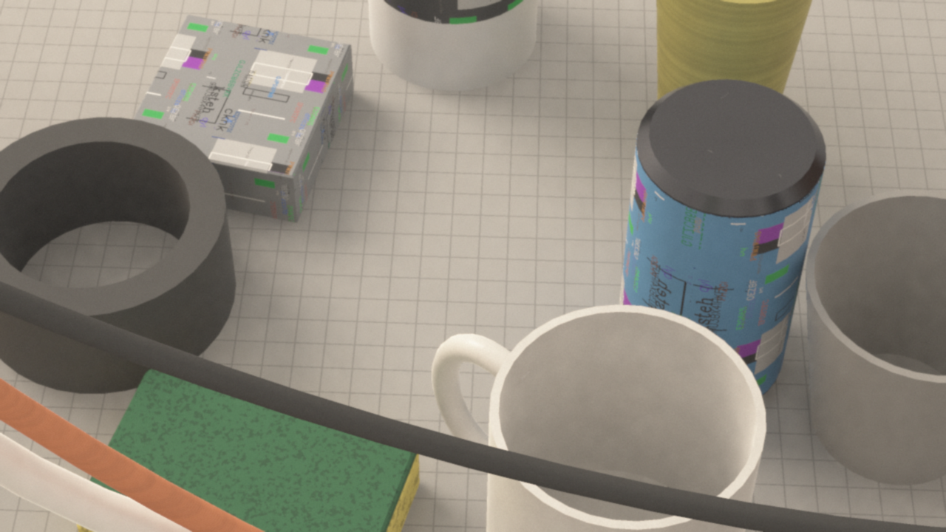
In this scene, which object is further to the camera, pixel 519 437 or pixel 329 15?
pixel 329 15

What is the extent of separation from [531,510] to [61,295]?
213mm

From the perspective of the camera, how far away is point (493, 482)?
63.3 cm

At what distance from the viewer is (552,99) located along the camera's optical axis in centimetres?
85.4

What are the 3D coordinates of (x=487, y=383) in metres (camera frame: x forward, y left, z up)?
(0.752, -0.006, -0.046)

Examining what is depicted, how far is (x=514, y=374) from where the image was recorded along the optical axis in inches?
25.25

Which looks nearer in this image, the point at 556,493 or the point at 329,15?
the point at 556,493

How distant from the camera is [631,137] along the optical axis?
839 mm

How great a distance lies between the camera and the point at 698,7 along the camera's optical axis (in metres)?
0.740

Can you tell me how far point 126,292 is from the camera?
2.356ft

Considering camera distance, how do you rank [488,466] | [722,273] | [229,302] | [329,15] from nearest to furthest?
[488,466] → [722,273] → [229,302] → [329,15]

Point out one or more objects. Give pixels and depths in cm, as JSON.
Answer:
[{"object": "can", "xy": [724, 213], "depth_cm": 65.2}]

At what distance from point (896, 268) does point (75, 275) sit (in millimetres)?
327

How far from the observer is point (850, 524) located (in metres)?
0.388

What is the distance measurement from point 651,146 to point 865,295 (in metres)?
0.124

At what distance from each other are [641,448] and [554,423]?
0.128 ft

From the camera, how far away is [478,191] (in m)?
0.818

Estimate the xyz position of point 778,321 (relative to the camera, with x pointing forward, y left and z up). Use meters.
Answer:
(0.710, -0.112, -0.021)
